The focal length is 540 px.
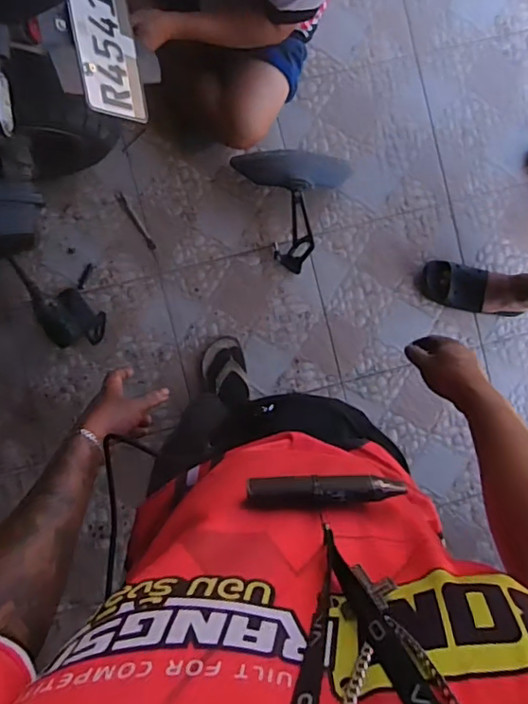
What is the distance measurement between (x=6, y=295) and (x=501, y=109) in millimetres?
1424

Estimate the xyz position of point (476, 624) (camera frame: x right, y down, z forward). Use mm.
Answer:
(105, 134, 281)

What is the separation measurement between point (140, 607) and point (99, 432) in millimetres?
330

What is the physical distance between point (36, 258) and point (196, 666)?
4.194ft

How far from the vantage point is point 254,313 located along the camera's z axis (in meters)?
1.442

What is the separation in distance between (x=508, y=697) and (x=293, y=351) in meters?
1.219

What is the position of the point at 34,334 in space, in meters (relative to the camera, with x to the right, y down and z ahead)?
(-0.584, -0.047, 1.376)

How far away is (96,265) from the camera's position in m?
1.404

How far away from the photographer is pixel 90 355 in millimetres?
1406

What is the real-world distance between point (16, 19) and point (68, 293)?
0.782 metres

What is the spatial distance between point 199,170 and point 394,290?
24.15 inches

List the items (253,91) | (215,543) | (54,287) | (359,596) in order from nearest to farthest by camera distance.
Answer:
(359,596)
(215,543)
(253,91)
(54,287)

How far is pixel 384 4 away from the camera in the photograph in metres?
1.407

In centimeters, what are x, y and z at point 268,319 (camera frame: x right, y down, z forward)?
(1.1, -9.0, 144.7)

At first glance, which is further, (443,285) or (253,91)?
(443,285)

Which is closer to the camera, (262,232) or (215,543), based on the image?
(215,543)

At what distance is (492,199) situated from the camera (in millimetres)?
1494

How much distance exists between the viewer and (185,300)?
4.618ft

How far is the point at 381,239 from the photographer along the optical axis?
1469 mm

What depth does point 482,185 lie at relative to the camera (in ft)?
4.872

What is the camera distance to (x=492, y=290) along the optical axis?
1.431m

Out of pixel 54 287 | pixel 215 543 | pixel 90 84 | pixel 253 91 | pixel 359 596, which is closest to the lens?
pixel 359 596

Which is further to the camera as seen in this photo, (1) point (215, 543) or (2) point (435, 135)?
(2) point (435, 135)
